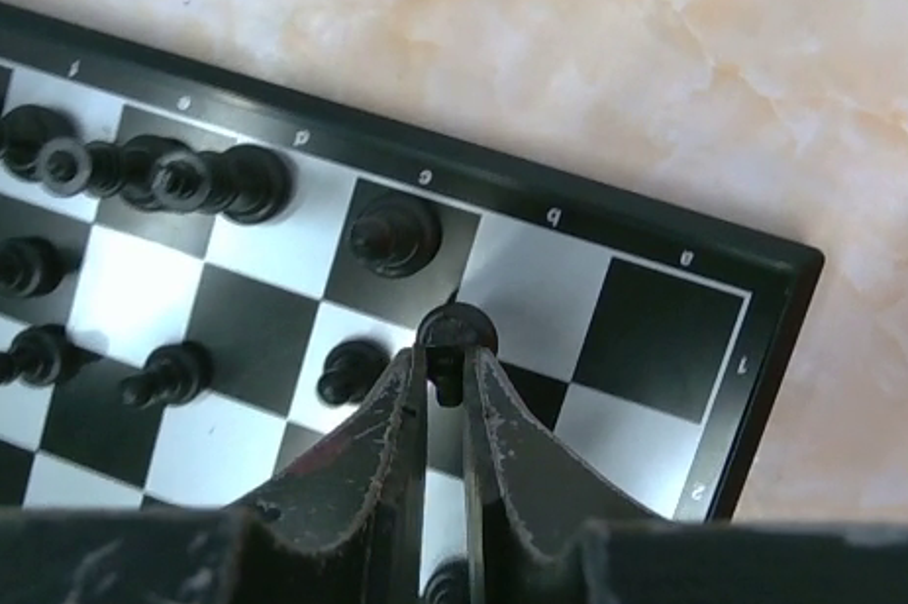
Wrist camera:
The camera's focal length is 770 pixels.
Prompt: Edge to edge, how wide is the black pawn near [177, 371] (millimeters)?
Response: Around 14 mm.

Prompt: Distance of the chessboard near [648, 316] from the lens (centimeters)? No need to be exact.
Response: Around 18 cm.

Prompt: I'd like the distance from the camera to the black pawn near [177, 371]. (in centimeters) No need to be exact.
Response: Around 19 cm.

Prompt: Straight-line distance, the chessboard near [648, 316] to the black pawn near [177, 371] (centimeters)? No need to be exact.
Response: Around 11 cm.

